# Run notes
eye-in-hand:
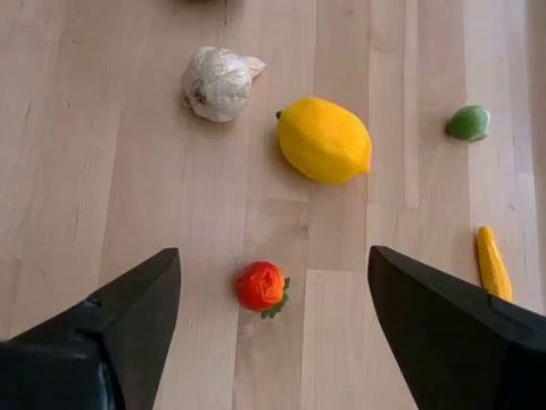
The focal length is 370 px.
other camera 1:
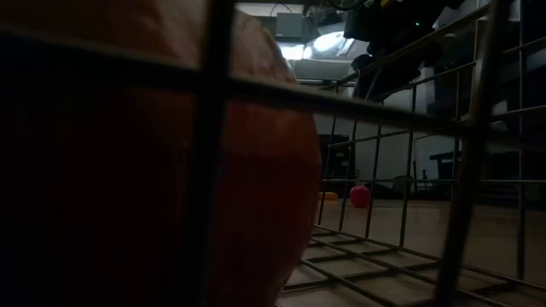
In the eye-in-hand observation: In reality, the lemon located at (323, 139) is 6.1 centimeters wide.
